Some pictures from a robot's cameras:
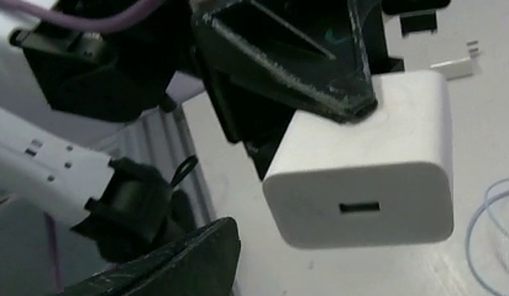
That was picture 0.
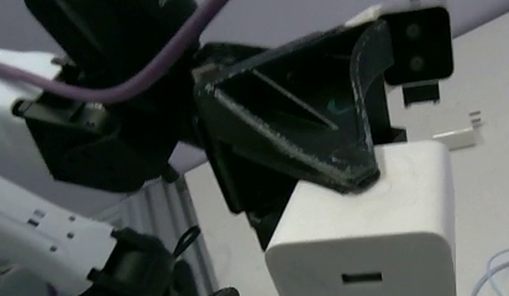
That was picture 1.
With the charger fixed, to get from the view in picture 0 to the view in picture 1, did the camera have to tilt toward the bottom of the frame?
No.
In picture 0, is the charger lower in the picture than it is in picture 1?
No.
